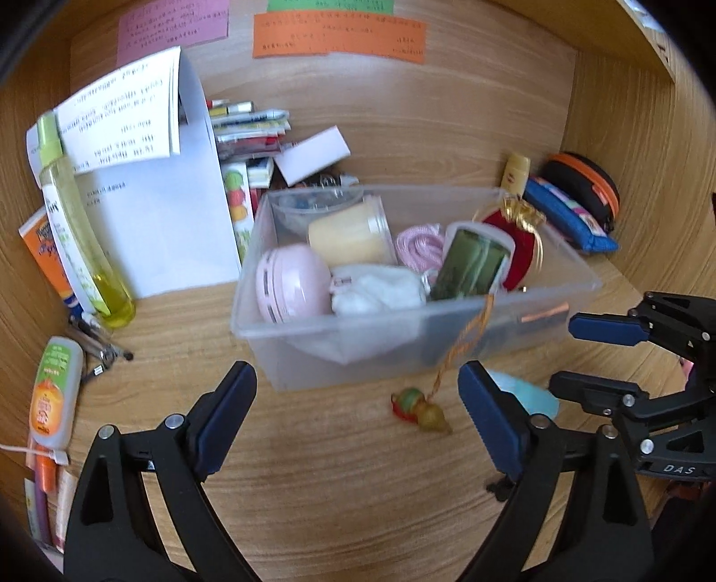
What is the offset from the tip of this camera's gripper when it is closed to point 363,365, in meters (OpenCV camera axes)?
(0.004, 0.013, 0.036)

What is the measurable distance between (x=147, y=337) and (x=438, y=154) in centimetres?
42.5

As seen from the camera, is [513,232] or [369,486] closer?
[369,486]

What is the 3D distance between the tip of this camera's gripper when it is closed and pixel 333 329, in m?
0.02

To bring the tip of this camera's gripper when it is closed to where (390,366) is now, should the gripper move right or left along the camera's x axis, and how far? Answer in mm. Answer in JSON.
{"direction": "right", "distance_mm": 22}

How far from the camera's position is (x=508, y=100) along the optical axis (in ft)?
1.01

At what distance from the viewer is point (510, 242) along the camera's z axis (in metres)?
0.22

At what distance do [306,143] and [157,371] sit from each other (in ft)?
0.82

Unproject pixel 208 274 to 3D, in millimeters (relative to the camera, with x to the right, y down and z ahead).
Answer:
(-147, -15, 243)

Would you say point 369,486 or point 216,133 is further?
point 216,133

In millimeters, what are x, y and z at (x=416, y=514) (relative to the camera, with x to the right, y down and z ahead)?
(34, 129, 115)

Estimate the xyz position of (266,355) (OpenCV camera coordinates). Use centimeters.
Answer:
(-4.9, 3.6, 14.0)

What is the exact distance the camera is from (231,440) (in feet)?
0.25

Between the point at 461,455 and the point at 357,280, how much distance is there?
13.2 centimetres

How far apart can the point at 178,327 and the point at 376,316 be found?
18.8 centimetres

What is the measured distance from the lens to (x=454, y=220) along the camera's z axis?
0.925 feet

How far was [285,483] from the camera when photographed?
0.13 m

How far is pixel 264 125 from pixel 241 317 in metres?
0.18

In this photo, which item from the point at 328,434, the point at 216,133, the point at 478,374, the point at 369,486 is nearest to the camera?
the point at 478,374

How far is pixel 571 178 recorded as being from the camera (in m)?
0.32

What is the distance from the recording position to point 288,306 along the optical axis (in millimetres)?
156

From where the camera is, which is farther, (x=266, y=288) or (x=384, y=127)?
(x=384, y=127)

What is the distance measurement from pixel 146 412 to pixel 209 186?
185 mm

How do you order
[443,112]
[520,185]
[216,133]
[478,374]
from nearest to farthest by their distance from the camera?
[478,374] → [216,133] → [443,112] → [520,185]

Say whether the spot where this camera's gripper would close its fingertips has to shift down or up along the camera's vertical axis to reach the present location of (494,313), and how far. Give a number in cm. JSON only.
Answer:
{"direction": "up", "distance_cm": 2.0}

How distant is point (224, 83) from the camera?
8.76 inches

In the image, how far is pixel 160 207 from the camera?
0.19 meters
